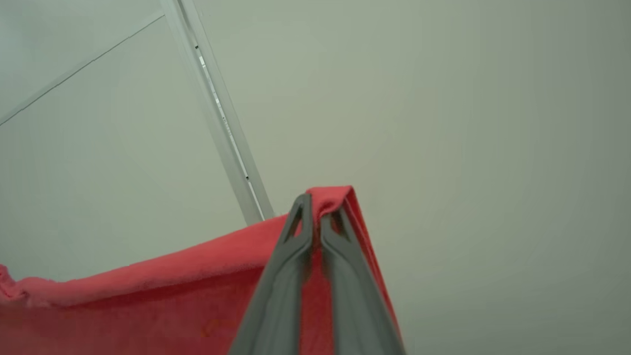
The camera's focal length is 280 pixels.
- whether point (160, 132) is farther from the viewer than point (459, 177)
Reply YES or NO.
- YES
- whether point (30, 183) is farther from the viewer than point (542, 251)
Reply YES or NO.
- YES
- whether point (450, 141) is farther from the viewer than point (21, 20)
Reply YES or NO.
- NO
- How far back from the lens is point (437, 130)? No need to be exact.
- approximately 22 inches
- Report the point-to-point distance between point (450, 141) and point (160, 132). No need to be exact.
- approximately 27 inches
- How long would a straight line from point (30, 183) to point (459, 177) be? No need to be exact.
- approximately 47 inches
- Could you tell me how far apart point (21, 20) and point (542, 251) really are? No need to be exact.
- approximately 56 inches
